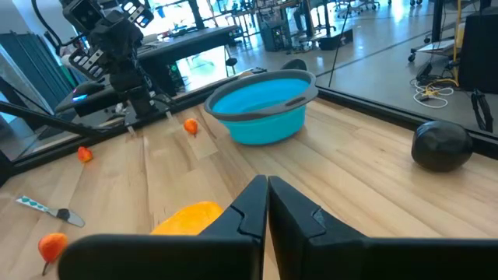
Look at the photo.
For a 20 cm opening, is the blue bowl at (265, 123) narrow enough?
Yes
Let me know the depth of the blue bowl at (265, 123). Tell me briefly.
From where the picture was taken, the blue bowl at (265, 123) is about 38.7 cm away.
